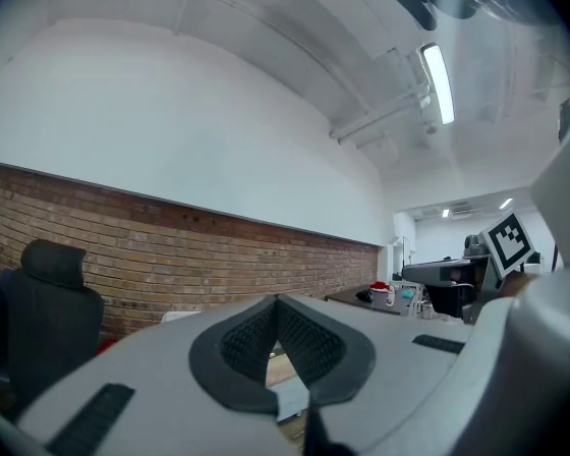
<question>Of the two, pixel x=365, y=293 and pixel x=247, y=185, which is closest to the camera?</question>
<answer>pixel x=247, y=185</answer>
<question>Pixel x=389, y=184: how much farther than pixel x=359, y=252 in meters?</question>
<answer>0.65 m</answer>
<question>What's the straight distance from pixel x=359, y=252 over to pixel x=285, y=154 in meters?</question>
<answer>1.90 m</answer>
